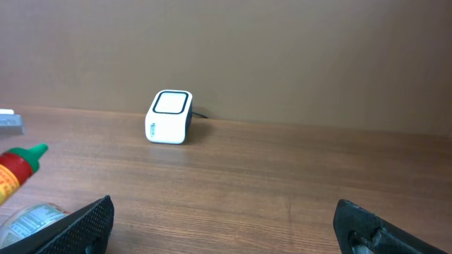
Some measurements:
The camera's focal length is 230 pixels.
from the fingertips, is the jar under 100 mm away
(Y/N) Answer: N
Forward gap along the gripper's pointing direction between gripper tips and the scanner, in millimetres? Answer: ~389 mm
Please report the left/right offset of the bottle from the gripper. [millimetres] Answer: 181 mm left
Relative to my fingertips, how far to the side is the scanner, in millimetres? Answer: 120 mm left
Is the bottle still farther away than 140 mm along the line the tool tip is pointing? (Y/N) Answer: N
